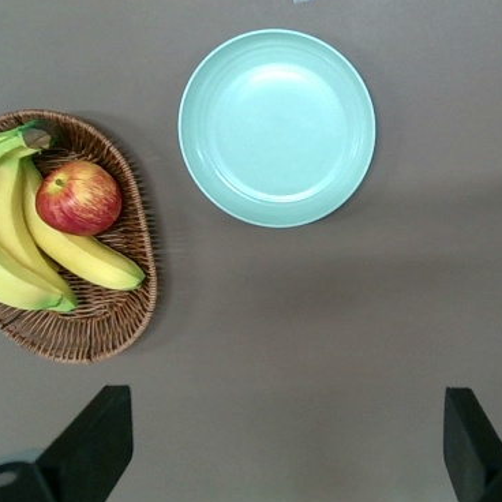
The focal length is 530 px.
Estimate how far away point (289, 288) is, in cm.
58.6
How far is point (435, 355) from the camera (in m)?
0.594
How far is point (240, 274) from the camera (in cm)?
58.6
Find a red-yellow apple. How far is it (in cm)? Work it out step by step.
Location: (78, 198)
Endpoints: (43, 180), (117, 216)
Size in pixels = √((117 − 43)² + (216 − 180)²) = 82 px
Real size ≈ 7.7 cm
Depth = focal length × real size / size in pixels = 530 × 7.7 / 82 = 49.8 cm
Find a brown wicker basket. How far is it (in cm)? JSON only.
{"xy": [111, 318], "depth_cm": 59.4}
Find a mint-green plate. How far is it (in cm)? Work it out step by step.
Location: (278, 130)
Endpoints: (276, 30), (276, 227)
Size in pixels = 227 − 30 = 197 px
Real size ≈ 19.6 cm
Depth = focal length × real size / size in pixels = 530 × 19.6 / 197 = 52.7 cm
